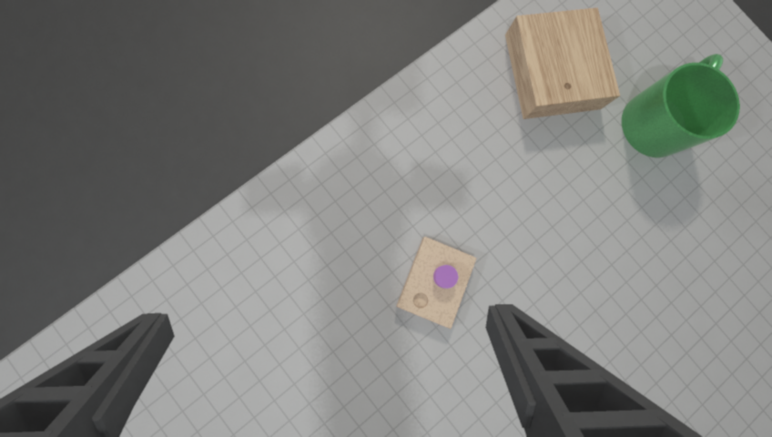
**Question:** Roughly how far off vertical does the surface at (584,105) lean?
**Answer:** about 0°

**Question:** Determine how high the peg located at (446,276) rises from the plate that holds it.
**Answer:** about 0.011 m

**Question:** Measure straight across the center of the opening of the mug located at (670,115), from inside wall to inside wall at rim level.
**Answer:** about 0.067 m

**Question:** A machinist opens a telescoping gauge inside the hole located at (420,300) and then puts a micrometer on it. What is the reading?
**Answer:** about 0.014 m

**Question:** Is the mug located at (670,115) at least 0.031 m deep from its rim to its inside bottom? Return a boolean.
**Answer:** true

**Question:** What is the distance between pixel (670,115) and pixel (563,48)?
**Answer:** about 0.112 m

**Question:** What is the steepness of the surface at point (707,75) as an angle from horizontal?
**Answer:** about 90°

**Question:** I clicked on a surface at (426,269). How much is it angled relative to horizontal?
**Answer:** about 0°

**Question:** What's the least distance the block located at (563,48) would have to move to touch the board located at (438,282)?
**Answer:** about 0.151 m

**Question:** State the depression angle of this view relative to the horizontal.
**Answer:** about 80°

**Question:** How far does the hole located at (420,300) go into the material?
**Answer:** about 0.004 m

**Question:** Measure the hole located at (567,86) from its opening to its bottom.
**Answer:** about 0.004 m

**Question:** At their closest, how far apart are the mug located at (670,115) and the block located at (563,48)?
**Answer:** about 0.022 m

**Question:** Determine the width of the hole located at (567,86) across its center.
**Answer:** about 0.007 m

